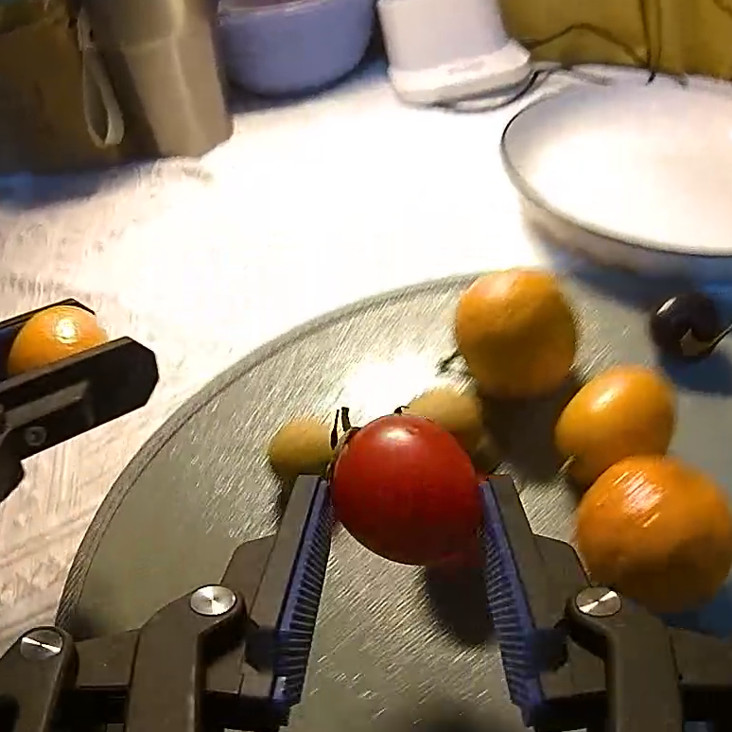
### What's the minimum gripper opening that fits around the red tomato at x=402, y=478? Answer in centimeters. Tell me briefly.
Probably around 3.0 cm.

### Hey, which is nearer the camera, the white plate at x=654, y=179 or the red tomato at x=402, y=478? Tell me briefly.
Should be the red tomato.

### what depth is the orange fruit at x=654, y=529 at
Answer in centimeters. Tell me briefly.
It's 12.1 cm away.

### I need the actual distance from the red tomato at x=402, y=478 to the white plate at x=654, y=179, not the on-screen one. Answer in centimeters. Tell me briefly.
24.6 cm

